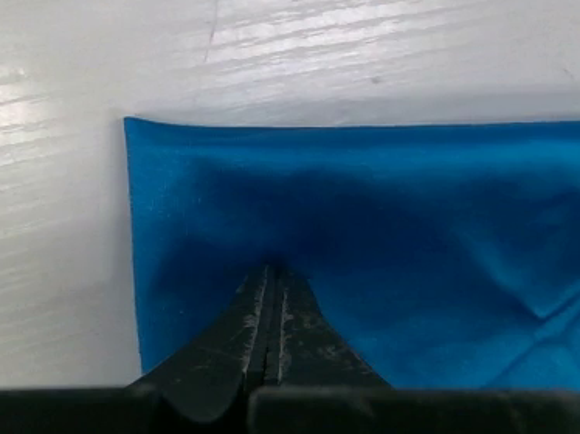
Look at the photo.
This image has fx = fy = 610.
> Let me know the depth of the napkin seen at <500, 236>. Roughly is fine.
Estimated at 7in.
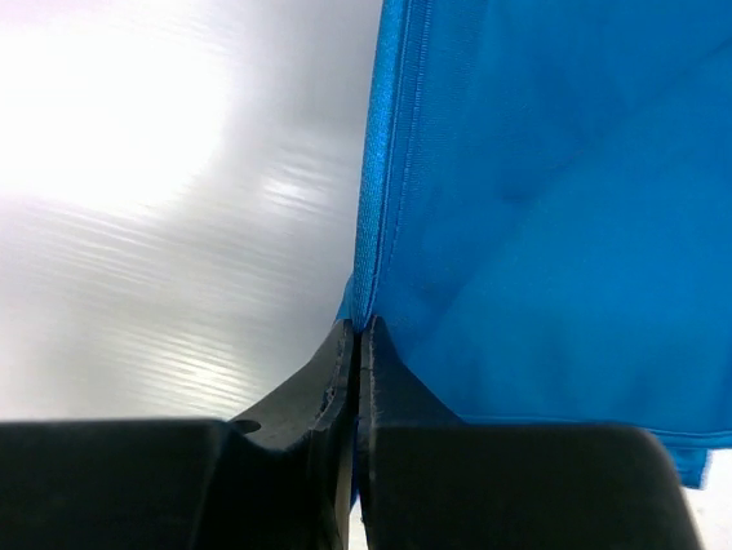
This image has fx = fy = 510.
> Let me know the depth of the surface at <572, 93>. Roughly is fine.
Estimated at 8in.
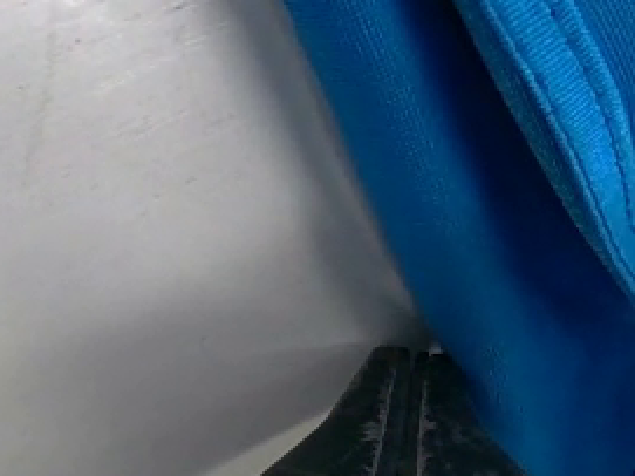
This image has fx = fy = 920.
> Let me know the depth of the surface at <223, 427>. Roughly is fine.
Estimated at 5in.
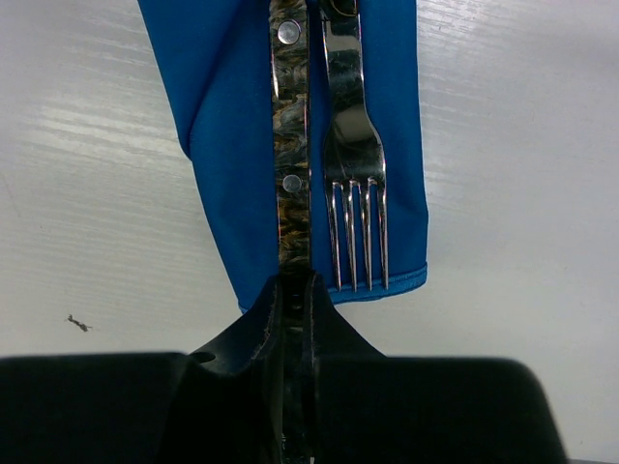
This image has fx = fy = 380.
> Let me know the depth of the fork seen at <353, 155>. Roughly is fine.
Estimated at 6in.
